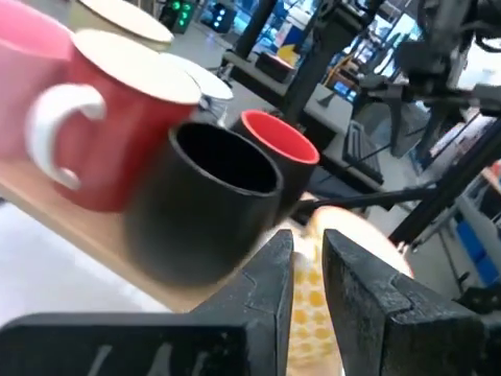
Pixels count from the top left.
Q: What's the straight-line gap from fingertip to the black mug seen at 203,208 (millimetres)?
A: About 117 millimetres from the black mug seen at 203,208.
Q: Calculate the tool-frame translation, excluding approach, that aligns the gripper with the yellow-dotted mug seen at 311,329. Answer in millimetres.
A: In the gripper's own frame, pointing the fingers straight at the yellow-dotted mug seen at 311,329 calls for a shift of 12 millimetres to the right and 111 millimetres down.
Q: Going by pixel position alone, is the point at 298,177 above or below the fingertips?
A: The point at 298,177 appears above the fingertips in the shot.
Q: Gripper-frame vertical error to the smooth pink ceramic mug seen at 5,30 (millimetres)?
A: In the gripper's own frame, the vertical correction needed to align with the smooth pink ceramic mug seen at 5,30 is 85 millimetres up.
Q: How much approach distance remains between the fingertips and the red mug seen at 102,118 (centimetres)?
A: 13.5 centimetres more.
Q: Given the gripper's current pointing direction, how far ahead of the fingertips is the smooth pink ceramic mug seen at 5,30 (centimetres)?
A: The smooth pink ceramic mug seen at 5,30: 19.8 centimetres.
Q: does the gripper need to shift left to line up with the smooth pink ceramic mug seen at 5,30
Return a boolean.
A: true
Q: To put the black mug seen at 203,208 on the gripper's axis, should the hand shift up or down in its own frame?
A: In the end effector's frame, pointing straight at the black mug seen at 203,208 requires the gripper to move down.
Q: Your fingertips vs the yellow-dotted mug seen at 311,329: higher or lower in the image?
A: In the image, the fingertips appear higher than the yellow-dotted mug seen at 311,329.
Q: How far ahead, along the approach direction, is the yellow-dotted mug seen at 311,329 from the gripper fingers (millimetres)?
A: Approx. 87 millimetres.
